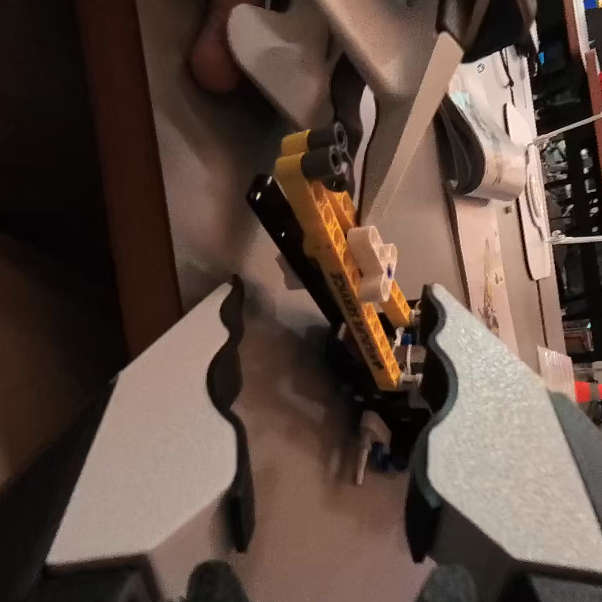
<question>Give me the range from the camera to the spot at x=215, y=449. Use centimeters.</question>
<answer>Its depth is about 7.8 centimeters.</answer>
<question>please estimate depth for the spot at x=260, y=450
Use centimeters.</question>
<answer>Close to 16.1 centimeters.</answer>
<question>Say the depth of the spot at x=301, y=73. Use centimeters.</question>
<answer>The depth is 17.4 centimeters.</answer>
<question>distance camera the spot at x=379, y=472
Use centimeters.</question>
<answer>21.8 centimeters.</answer>
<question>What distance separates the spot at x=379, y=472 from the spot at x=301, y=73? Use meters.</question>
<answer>It comes to 0.175 meters.</answer>
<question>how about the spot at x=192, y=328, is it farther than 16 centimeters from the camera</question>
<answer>nope</answer>
